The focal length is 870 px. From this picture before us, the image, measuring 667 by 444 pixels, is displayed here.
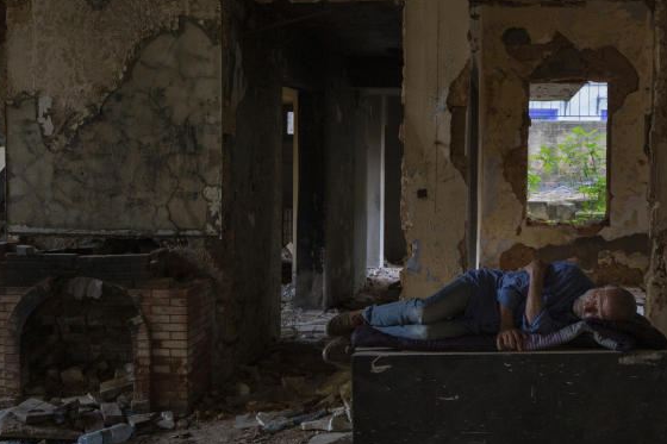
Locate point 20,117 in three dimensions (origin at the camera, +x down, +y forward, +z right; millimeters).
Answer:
(-745, 6328, -2236)

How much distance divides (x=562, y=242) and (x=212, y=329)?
616 centimetres

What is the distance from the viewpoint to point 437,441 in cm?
405

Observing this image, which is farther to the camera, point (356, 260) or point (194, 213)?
point (356, 260)

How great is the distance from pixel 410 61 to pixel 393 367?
2.77 meters

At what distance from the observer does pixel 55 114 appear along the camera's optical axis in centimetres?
630

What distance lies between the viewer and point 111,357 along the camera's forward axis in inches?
260

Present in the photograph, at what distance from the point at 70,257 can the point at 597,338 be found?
3.66 m

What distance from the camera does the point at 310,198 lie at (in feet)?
34.7

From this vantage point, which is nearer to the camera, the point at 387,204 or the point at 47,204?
the point at 47,204

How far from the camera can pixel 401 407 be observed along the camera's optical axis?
4.05m

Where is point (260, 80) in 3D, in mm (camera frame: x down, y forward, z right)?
(-1200, 7504, -622)

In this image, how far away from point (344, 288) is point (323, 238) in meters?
1.00

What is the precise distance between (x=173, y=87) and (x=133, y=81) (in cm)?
28

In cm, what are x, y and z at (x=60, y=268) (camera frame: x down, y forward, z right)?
(32, 604, -189)

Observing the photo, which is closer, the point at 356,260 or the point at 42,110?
the point at 42,110

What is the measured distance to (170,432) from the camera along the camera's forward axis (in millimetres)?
5656

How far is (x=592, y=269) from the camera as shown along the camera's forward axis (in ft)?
37.1

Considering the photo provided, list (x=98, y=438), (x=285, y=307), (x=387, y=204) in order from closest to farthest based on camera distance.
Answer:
1. (x=98, y=438)
2. (x=285, y=307)
3. (x=387, y=204)

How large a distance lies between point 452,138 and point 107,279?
259 centimetres

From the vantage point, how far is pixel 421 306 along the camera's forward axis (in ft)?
14.8

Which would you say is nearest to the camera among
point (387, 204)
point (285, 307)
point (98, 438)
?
point (98, 438)

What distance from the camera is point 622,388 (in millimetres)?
3973
